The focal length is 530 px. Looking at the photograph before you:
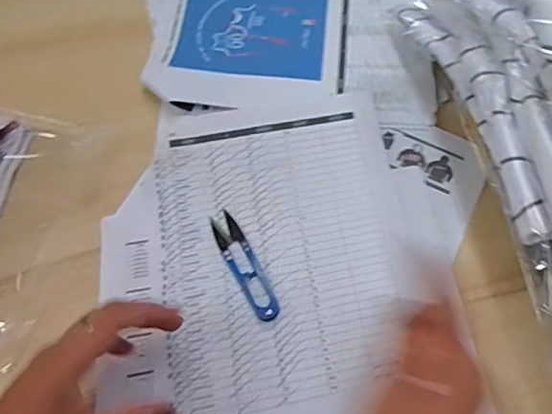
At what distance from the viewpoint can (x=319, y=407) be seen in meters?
0.401

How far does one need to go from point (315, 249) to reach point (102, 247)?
17.9cm

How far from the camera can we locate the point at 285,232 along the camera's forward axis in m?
0.464

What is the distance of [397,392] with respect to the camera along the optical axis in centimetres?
23.7

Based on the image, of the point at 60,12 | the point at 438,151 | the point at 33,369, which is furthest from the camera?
the point at 60,12

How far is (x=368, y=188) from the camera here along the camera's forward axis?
0.468 metres

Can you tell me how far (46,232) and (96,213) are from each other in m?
0.040

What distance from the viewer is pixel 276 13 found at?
0.562 meters

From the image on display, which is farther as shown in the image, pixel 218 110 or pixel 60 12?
pixel 60 12

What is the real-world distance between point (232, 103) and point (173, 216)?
0.388 ft

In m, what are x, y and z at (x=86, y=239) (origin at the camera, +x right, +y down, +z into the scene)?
(-0.154, 0.025, 0.482)

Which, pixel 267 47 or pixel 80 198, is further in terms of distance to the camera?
pixel 267 47

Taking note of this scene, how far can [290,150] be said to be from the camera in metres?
0.488

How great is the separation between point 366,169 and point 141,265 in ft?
0.680

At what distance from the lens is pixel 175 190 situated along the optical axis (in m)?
0.487

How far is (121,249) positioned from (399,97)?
0.285m

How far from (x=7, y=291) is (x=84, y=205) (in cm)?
8.7

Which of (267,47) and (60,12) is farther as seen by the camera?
(60,12)

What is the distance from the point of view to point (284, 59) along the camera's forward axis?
53.6 cm

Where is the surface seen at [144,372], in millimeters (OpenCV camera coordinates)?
(-94, 122, 431)

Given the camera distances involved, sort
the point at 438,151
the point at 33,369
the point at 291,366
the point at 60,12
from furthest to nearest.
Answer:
the point at 60,12 > the point at 438,151 > the point at 291,366 > the point at 33,369

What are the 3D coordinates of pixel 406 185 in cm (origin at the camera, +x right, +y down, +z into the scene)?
(11.9, -2.0, 46.7)

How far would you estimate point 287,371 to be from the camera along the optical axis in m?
0.418
